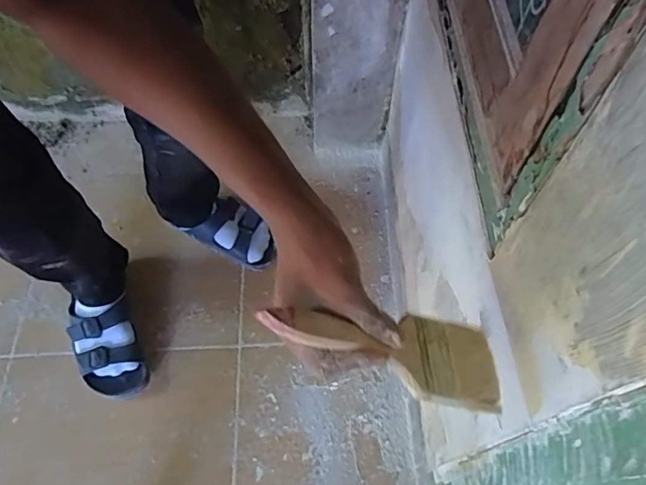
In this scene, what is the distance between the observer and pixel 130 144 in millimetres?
1091

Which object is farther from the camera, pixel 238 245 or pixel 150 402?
pixel 238 245

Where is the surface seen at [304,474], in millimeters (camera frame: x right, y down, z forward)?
(-30, 367, 773)

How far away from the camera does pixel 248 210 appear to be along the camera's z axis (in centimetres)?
96.6

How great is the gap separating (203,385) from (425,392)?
1.960 ft

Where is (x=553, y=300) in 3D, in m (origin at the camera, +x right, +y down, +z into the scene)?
(0.161, 0.041, 0.335)

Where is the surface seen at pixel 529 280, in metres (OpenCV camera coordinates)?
(0.160, 0.029, 0.373)

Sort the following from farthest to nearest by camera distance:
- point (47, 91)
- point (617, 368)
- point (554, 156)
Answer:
point (47, 91), point (554, 156), point (617, 368)

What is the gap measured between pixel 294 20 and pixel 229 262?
478 millimetres

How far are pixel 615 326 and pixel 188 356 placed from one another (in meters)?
0.74

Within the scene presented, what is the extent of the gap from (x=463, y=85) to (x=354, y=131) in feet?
1.74

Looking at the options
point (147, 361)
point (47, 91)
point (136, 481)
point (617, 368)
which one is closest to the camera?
point (617, 368)

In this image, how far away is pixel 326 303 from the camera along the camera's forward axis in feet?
1.09

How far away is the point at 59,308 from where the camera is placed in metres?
0.91

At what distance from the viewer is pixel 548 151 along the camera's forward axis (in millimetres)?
341

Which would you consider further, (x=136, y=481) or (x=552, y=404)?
(x=136, y=481)

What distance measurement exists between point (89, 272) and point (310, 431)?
16.62 inches

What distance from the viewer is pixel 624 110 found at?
252mm

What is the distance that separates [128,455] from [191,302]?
26.8 cm

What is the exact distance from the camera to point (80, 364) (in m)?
0.83

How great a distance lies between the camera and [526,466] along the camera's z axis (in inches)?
15.29

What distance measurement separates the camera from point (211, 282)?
3.043 ft
